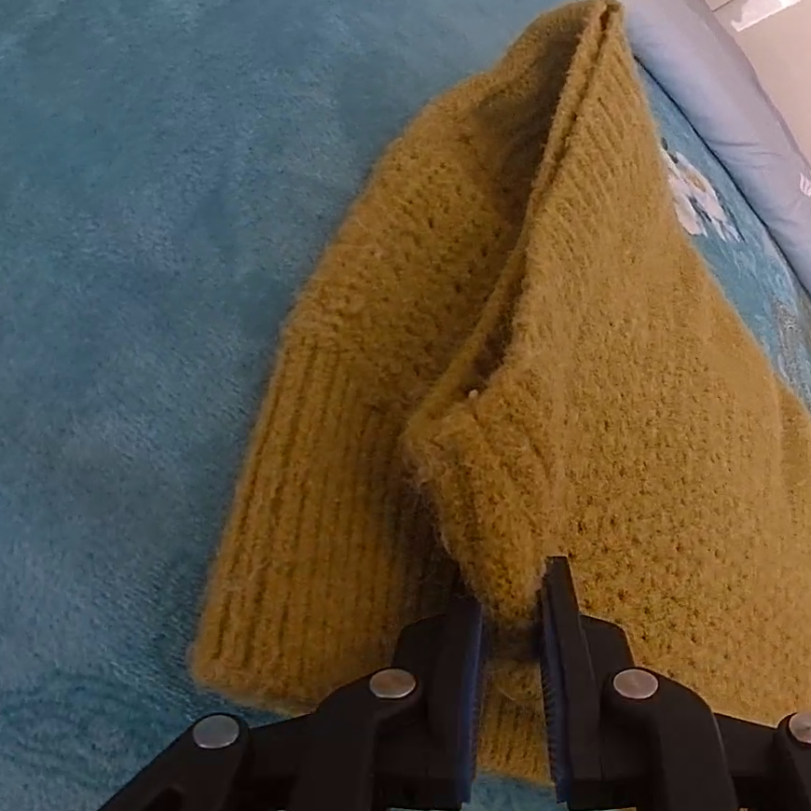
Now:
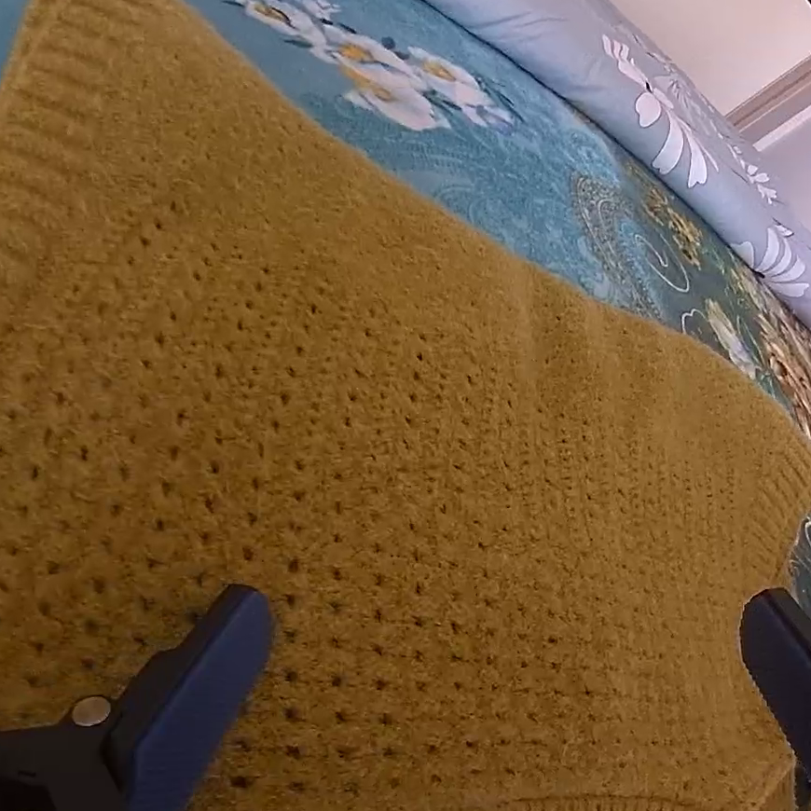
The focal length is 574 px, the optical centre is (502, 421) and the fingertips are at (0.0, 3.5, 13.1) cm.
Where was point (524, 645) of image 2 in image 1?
[777, 635]
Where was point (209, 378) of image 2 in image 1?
[658, 402]
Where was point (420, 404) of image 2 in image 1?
[744, 458]
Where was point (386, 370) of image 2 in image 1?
[730, 429]
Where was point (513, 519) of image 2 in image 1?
[775, 554]
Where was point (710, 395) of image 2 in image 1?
out of view
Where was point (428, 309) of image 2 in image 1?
[750, 395]
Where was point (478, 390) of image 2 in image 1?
[764, 459]
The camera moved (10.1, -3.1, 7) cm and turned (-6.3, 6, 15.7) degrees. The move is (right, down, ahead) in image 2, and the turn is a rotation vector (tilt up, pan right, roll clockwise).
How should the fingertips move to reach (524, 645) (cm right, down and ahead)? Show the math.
In image 1: (777, 635)
Lens distortion: too large to triangulate
Depth ≈ 15.3 cm
Right of the camera ≈ 0.6 cm
Down from the camera ≈ 6.3 cm
From the fingertips = (right, down, depth) − fingertips = (0.6, 6.3, 15.3) − (0.0, 3.5, 13.1) = (0.6, 2.8, 2.2) cm
Would the fingertips close on that exact spot? no
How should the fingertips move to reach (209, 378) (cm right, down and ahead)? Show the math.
In image 1: (658, 402)
Lens distortion: too large to triangulate
Depth ≈ 12.9 cm
Right of the camera ≈ -7.3 cm
Down from the camera ≈ -1.1 cm
From the fingertips = (right, down, depth) − fingertips = (-7.3, -1.1, 12.9) − (0.0, 3.5, 13.1) = (-7.3, -4.6, -0.2) cm
Would the fingertips close on that exact spot? no
